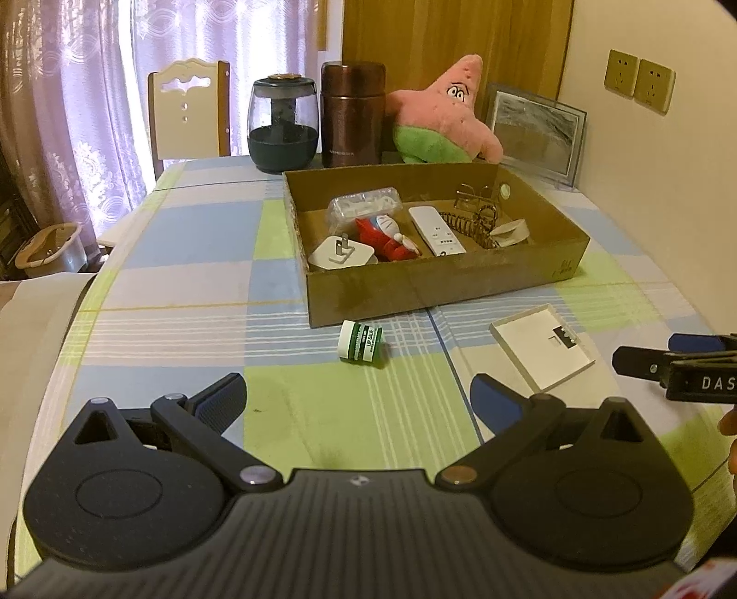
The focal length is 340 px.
Estimate how far from the lens the flat white tray located at (x=542, y=349) is. Round it. -> 0.30 metres
How far back is the spot at (x=544, y=61) relative to the bench located at (x=184, y=285), as seen by the camera? Round it. -> 0.21 metres
Say how much deeper the remote located at (x=436, y=230) sits than the small green jar located at (x=361, y=341). Round it. -> 0.14 metres
distance from camera to the spot at (x=518, y=359)? Round it. -> 0.28 metres
Which one is closer up, the spot at (x=537, y=412) or the cardboard box located at (x=442, y=281)? -> The spot at (x=537, y=412)
Estimate the camera's range to the toy located at (x=388, y=235). Round it. -> 0.36 metres
